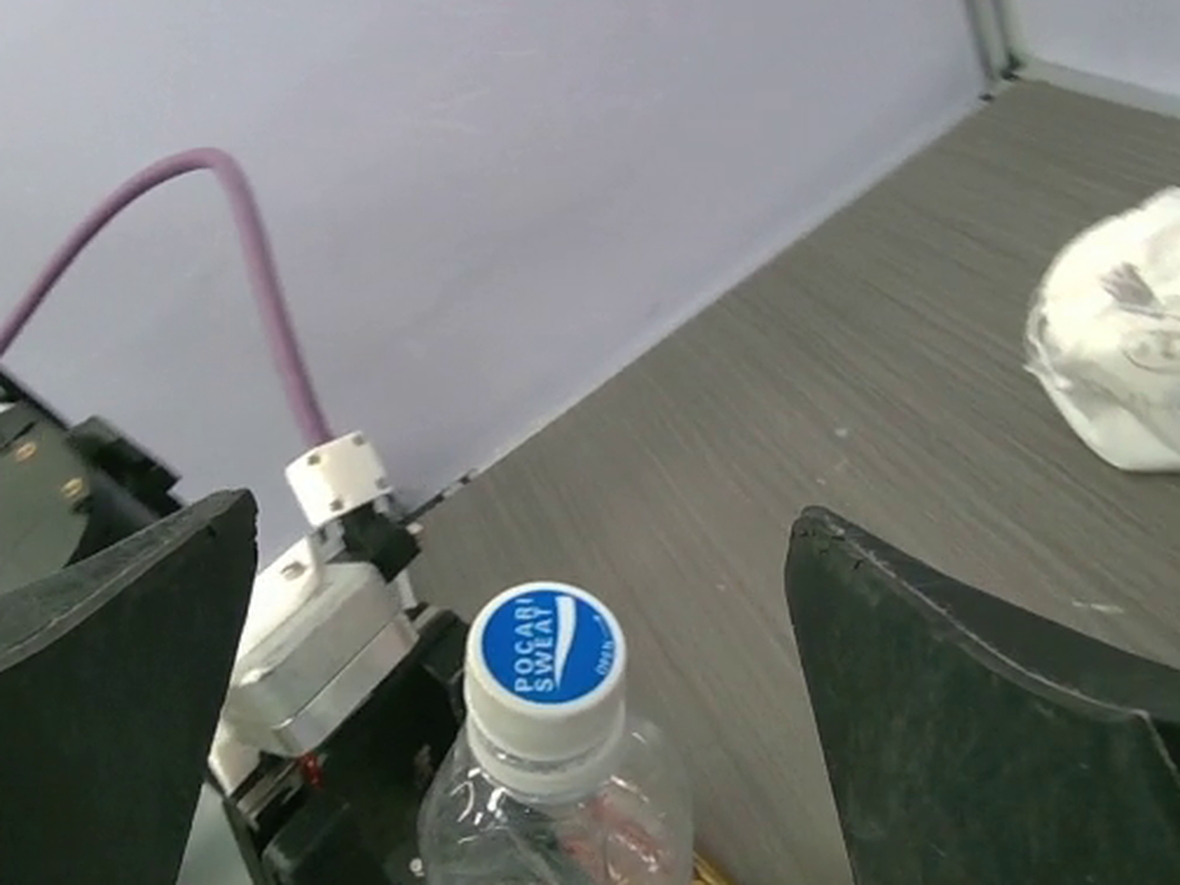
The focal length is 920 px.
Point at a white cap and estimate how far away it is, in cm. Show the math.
Position in the image: (546, 654)
Edge pixels: (544, 581), (544, 792)
Size in pixels = 792 − 581 = 211 px
True size ≈ 3.9 cm
Depth = focal length × true size ÷ size in pixels = 920 × 3.9 ÷ 211 = 17.0 cm
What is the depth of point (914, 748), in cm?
9.8
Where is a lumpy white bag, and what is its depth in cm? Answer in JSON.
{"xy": [1150, 340], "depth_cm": 45.8}
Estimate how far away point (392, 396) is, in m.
0.863
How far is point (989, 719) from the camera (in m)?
0.082
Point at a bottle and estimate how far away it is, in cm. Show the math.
Position in the image: (558, 837)
Edge pixels: (438, 777), (684, 777)
Size in pixels = 684 − 438 = 246 px
True size ≈ 5.4 cm
Depth = focal length × true size ÷ size in pixels = 920 × 5.4 ÷ 246 = 20.2 cm
